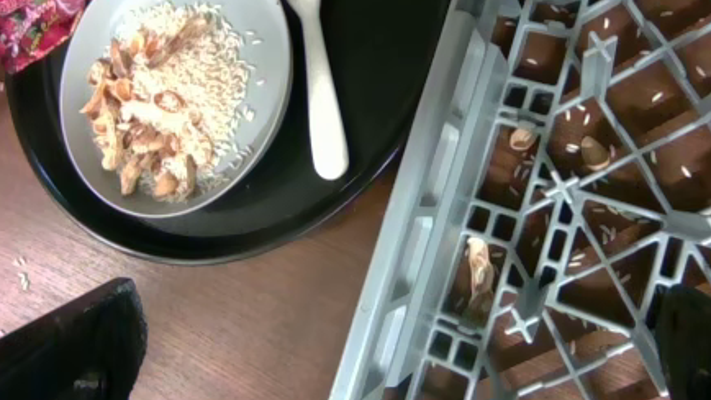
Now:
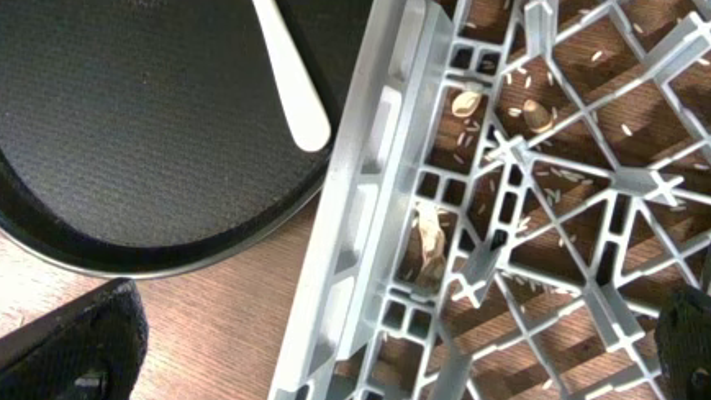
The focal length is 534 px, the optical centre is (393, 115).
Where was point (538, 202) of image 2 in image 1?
[588, 241]
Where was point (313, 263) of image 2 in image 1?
[370, 289]
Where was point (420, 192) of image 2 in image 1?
[470, 226]
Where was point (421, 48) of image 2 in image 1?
[479, 88]
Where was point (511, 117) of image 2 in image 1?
[568, 153]
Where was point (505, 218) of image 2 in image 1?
[554, 256]
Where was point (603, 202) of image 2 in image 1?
[654, 245]
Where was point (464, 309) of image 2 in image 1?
[511, 344]
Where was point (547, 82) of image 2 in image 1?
[603, 122]
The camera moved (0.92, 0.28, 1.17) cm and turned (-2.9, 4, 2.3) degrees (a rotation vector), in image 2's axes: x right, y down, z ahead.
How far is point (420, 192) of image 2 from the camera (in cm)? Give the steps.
In image 1: (470, 226)
Lens distortion: small
Without the rotation = (470, 226) rotated by (2.9, -4, -2.3) degrees = (436, 195)
Disparity in x = 436 - 420 = 16 px
Pixels from centre = 436 - 393 = 43 px
Depth = (focal length × move right - pixels from centre × move ahead) / disparity = (534 × 0.92 - 43 × 1.17) / 16 = (491.28 - 50.31) / 16 = 440.97 / 16 = 27.6 cm
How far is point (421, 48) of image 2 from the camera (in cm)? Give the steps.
In image 1: (479, 88)
Lens distortion: small
Without the rotation = (479, 88) rotated by (2.9, -4, -2.3) degrees = (440, 58)
Disparity in x = 440 - 421 = 19 px
Pixels from centre = 440 - 393 = 47 px
Depth = (focal length × move right - pixels from centre × move ahead) / disparity = (534 × 0.92 - 47 × 1.17) / 19 = (491.28 - 54.99) / 19 = 436.29 / 19 = 23.0 cm
